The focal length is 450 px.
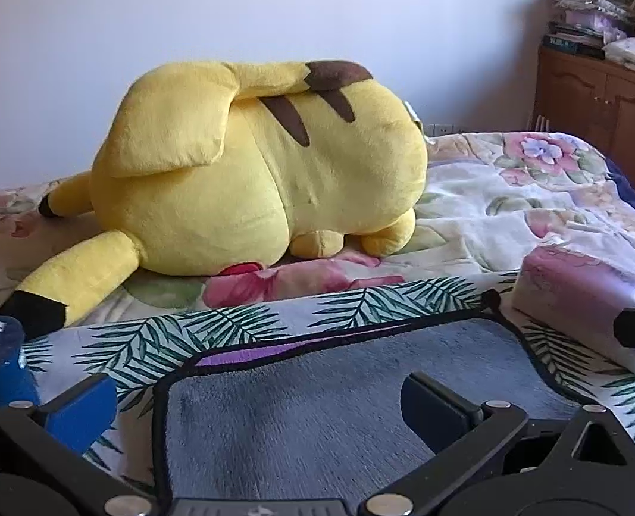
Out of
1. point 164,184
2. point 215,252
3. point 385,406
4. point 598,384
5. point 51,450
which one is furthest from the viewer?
point 215,252

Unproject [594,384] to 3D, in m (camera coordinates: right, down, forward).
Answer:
(0.234, 0.100, 0.304)

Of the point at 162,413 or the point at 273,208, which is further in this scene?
the point at 273,208

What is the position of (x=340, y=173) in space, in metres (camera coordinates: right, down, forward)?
(0.025, -0.088, 0.459)

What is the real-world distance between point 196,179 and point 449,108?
137.7 centimetres

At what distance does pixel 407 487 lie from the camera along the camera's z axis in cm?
6.5

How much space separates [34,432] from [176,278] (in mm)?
371

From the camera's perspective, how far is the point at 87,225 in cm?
52.9

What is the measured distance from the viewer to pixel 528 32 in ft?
4.720

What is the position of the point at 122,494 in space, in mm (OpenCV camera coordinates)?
(-30, 37, 58)

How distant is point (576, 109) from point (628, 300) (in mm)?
1403

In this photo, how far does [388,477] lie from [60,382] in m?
0.242

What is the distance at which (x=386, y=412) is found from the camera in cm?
27.2

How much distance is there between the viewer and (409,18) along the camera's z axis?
1.339m

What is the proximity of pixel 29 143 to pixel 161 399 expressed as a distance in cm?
136.0

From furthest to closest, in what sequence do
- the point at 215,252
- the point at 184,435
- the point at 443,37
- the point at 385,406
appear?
1. the point at 443,37
2. the point at 215,252
3. the point at 385,406
4. the point at 184,435

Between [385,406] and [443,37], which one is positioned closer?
[385,406]

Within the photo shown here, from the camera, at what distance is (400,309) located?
38.6 cm

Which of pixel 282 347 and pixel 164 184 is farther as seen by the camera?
pixel 164 184

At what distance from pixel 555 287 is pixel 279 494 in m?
0.288

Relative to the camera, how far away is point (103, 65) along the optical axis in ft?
3.844

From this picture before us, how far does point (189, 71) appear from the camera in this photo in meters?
0.398

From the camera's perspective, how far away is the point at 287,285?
0.435 meters
